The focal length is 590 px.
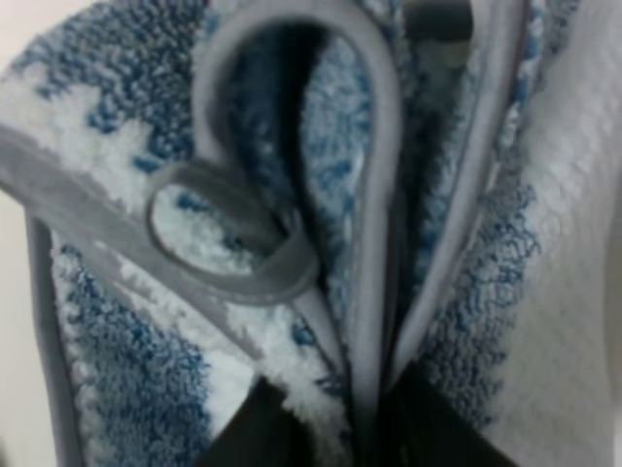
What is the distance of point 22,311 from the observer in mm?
237

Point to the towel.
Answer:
[137,146]

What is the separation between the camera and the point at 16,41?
0.207 meters
